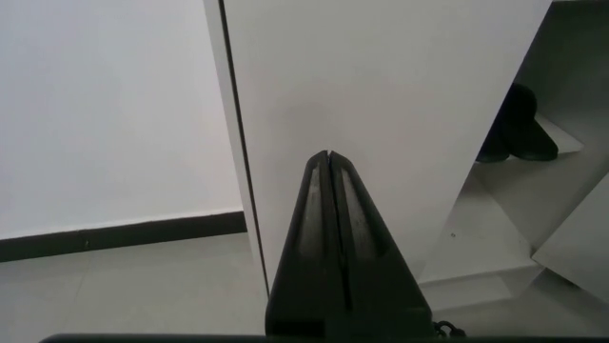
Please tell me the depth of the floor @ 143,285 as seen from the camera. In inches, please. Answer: 27.6
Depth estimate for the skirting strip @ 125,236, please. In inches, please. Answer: 29.3
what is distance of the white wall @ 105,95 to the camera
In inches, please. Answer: 20.8
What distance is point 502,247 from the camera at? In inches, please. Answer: 23.9
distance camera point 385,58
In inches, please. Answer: 9.6
